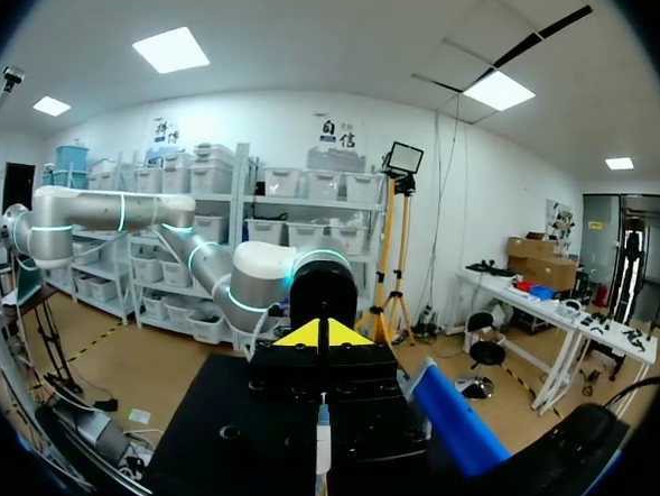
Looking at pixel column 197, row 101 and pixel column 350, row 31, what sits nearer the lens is pixel column 350, row 31.
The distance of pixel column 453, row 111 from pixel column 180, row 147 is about 3.2 meters.
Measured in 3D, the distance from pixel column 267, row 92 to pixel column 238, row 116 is 0.4 meters.
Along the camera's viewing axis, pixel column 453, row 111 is 2.2 meters out.
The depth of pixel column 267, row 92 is 2.1 meters.
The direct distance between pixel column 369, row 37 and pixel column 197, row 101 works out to 2.0 meters.
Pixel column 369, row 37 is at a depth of 1.2 meters.
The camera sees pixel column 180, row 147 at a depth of 2.1 meters.
